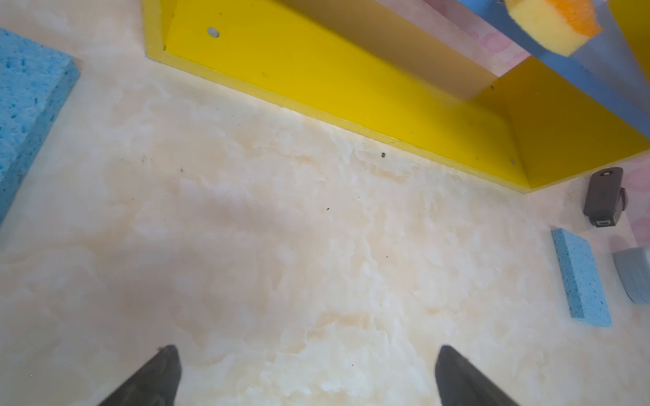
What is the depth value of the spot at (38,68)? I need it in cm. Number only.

14.8

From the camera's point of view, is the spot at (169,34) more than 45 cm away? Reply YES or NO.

NO

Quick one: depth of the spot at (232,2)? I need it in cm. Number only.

24.3

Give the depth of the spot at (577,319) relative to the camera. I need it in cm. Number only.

38.5

